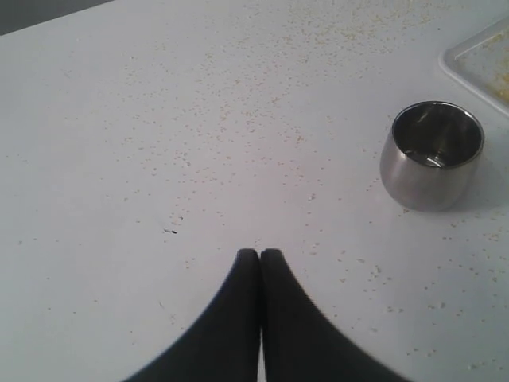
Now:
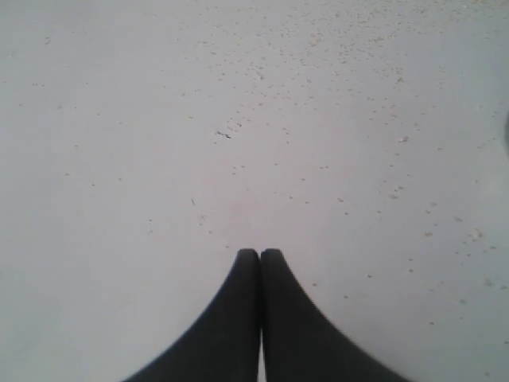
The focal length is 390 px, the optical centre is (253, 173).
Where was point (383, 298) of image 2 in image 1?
hidden
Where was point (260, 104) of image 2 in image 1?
[193, 192]
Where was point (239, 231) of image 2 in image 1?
hidden
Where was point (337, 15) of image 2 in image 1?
[237, 81]
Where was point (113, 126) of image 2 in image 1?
[74, 249]
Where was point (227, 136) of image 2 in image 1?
[174, 232]
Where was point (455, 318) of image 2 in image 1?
[371, 346]
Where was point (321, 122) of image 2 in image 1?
[246, 197]
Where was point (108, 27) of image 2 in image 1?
[38, 143]
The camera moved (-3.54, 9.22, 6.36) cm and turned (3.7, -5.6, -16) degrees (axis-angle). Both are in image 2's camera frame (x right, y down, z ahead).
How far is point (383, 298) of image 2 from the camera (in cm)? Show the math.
Match in image 1: hidden, so can't triangulate
Depth by eye ≈ 22.4 cm
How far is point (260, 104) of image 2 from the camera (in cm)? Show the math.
Match in image 1: (193, 192)
Lens distortion: small
With the camera's turn undone = (193, 192) rotated by (-3.7, 5.6, 16) degrees = (225, 205)
Shift in y = 205 - 104 = 101 px
Pixels from centre = 205 - 173 = 32 px
Depth = (focal length * move down - pixels from centre * move ahead) / shift = (390 * 9.22 - 32 * 6.36) / 101 = (3595.8 - 203.52) / 101 = 3392.28 / 101 = 33.6 cm
